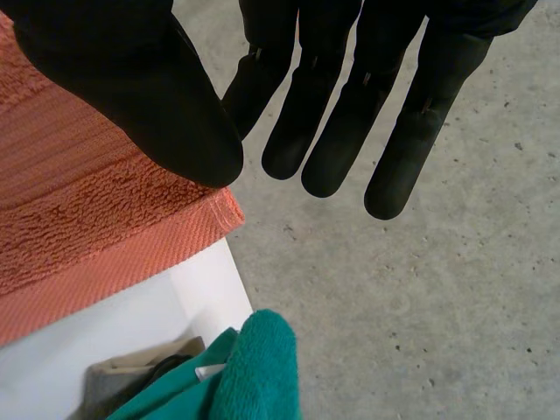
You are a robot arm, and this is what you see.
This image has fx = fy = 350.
closest to cam between the spot at (388, 405) and the teal cloth at (254, 367)? teal cloth at (254, 367)
